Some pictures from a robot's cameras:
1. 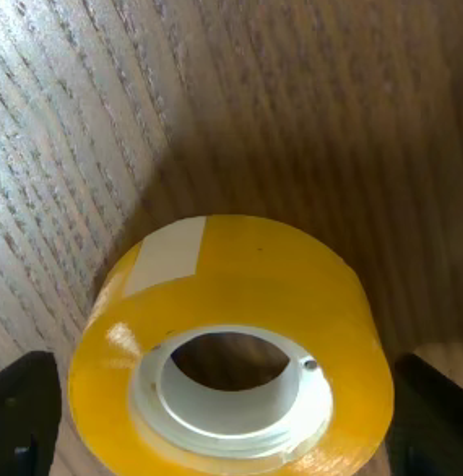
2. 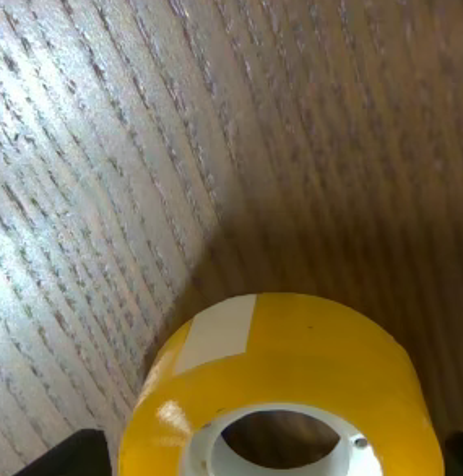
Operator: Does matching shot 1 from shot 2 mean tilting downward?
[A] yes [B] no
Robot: [A] yes
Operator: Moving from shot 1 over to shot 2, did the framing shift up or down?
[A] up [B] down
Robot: [A] up
